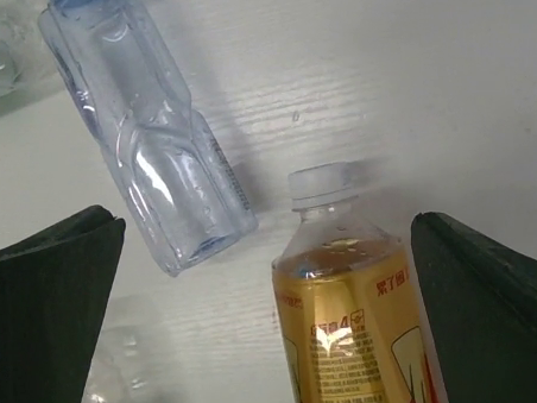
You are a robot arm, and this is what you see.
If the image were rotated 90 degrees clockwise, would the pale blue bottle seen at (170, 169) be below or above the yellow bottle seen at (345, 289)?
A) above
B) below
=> A) above
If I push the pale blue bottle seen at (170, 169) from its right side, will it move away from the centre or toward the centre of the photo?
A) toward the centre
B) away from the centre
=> B) away from the centre
